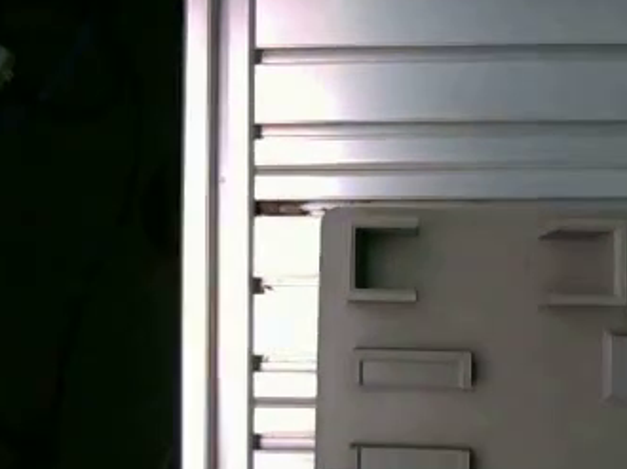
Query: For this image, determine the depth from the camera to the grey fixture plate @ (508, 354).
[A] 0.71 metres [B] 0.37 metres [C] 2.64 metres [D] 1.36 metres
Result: B
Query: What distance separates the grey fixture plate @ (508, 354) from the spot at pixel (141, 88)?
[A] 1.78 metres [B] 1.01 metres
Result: B
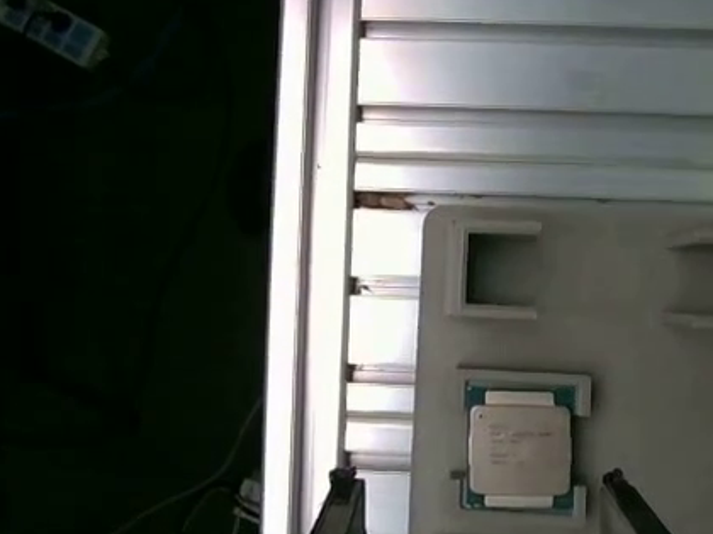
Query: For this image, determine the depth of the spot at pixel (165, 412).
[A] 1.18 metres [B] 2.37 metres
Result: A
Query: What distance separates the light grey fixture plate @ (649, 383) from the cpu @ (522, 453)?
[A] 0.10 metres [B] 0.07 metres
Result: B
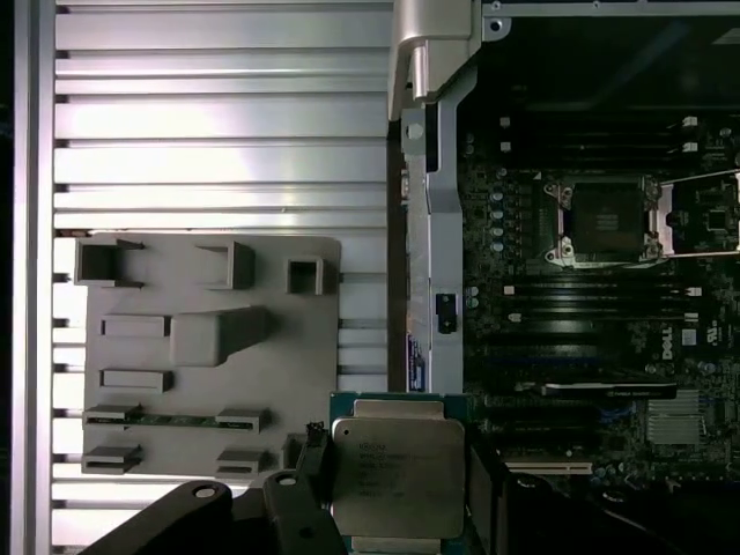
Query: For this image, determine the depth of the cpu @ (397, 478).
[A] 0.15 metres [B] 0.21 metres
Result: A
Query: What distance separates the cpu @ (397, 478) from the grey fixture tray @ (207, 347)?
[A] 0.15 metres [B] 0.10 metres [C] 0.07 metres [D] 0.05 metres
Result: A
